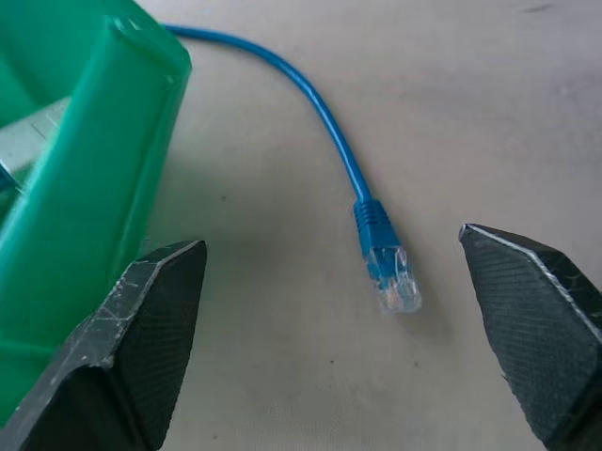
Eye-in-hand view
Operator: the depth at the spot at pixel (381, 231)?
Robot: 5.0 inches
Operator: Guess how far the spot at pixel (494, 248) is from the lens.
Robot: 3.3 inches
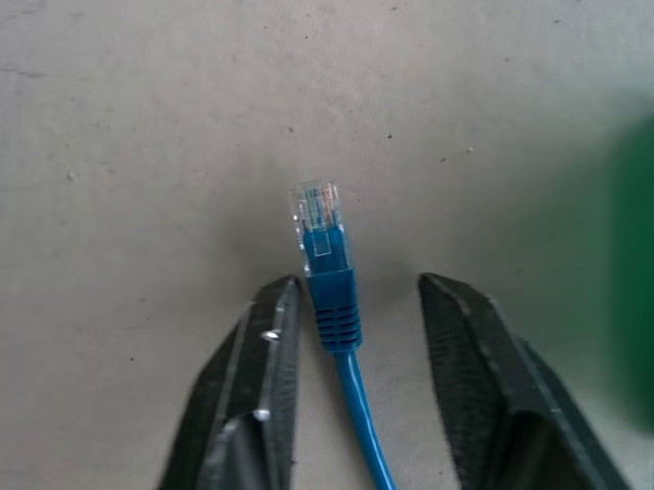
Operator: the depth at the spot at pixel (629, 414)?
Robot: 4.3 inches
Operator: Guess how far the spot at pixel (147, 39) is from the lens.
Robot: 3.8 inches
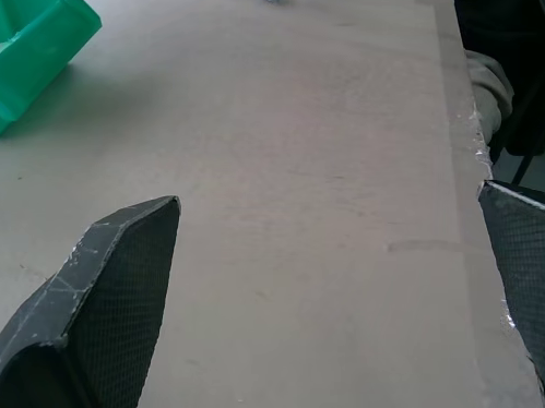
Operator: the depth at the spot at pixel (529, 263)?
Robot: 3.1 inches
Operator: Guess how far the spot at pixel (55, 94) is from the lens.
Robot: 10.8 inches
